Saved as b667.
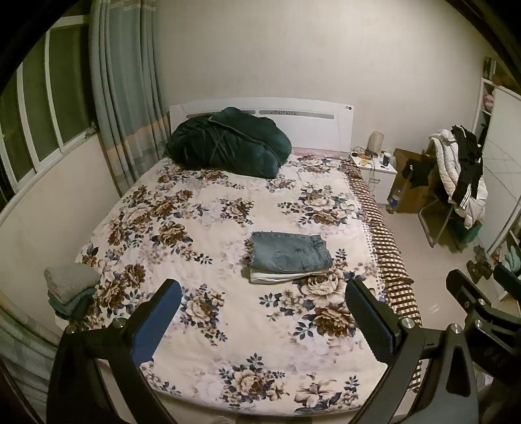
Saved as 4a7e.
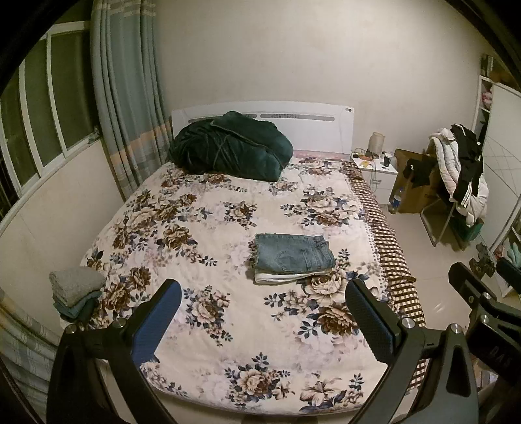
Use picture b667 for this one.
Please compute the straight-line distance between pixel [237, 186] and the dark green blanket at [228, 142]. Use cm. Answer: Approximately 36 centimeters.
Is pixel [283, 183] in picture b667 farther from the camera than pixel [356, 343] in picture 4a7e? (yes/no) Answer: Yes.
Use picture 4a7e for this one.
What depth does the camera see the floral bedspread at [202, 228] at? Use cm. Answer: Approximately 105 centimeters.
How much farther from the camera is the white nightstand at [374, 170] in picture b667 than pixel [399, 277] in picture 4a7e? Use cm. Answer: 90 centimeters.
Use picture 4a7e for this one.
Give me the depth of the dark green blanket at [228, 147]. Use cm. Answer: Approximately 139 centimeters.
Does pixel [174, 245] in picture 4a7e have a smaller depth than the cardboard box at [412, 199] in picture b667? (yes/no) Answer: Yes.
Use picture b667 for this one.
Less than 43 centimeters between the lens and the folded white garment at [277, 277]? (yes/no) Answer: No.
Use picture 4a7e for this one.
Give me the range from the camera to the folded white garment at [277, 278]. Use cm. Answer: Approximately 78 centimeters.
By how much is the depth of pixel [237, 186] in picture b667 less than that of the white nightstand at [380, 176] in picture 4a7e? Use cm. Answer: 39 centimeters.
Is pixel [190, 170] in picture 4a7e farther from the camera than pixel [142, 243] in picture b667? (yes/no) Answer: Yes.
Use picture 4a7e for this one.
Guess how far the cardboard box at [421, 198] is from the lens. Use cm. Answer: Approximately 168 centimeters.
